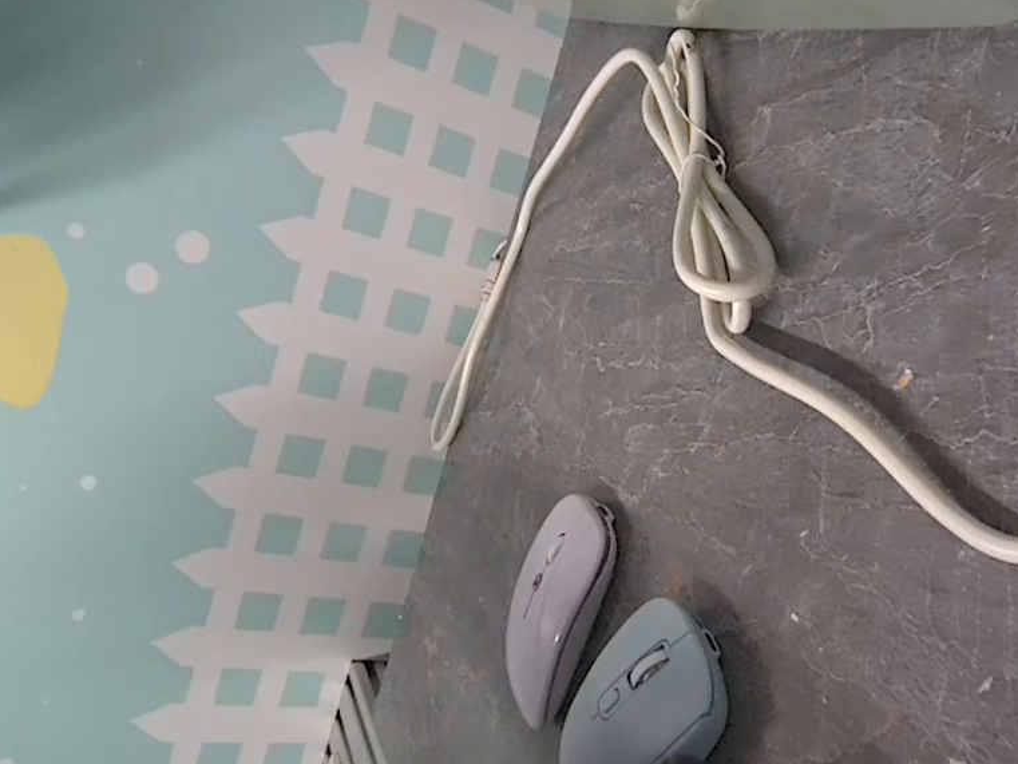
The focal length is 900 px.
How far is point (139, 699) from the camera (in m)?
0.678
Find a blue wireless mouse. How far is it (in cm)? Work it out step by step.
Location: (653, 700)
Opposite edges: (582, 685), (696, 758)
Apparent size = sqrt((696 - 582)^2 + (758 - 685)^2) = 135 px
True size ≈ 5.5 cm
Depth = focal length * true size / apparent size = 900 * 5.5 / 135 = 36.7 cm
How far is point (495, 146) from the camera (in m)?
0.704
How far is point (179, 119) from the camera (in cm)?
60.3
